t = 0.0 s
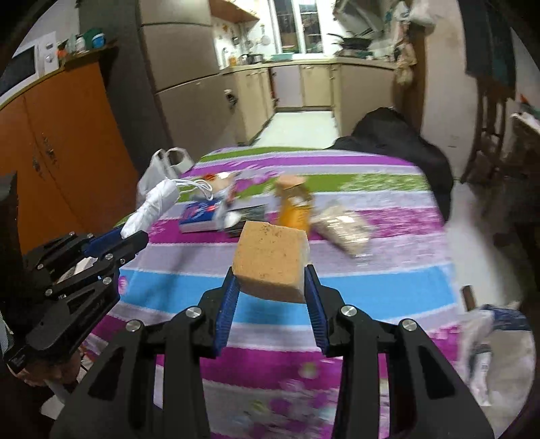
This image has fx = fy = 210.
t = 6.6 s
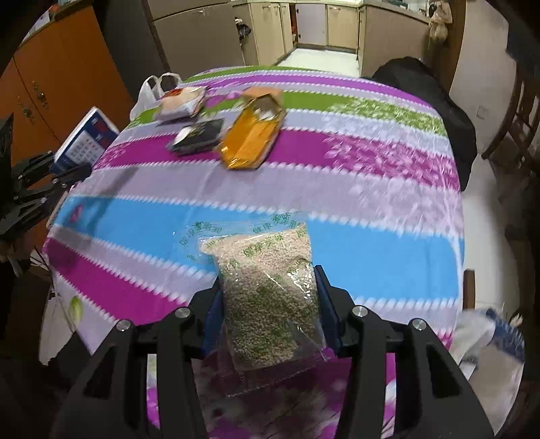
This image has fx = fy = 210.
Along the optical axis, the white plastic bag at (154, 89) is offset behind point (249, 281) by 17.2 inches.
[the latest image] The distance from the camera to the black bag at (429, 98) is 25.3 inches.
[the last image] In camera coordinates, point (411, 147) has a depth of 7.7 inches.
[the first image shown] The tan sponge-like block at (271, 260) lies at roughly 4.1 inches from the camera.
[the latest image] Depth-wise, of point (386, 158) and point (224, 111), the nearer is point (386, 158).
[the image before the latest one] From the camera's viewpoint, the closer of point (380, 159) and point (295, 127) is point (380, 159).
